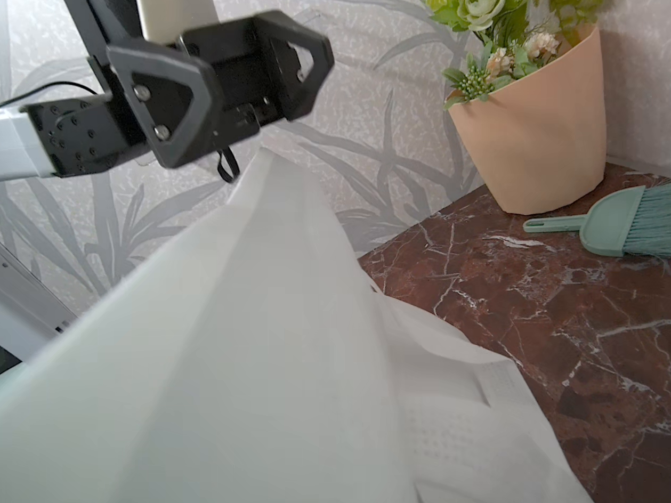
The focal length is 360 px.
- Distance between end-effector fingertips and the flower pot at 534,134?
- 44.6 cm
